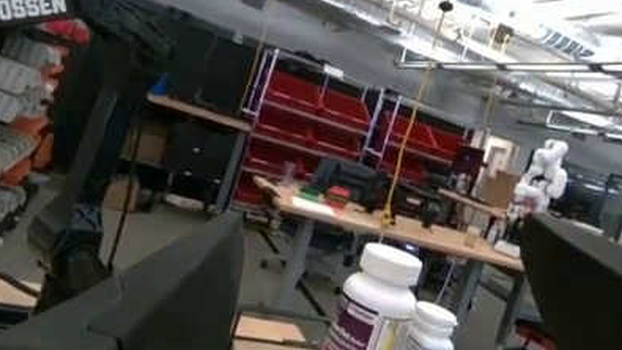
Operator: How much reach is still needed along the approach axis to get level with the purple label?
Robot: approximately 23.3 centimeters
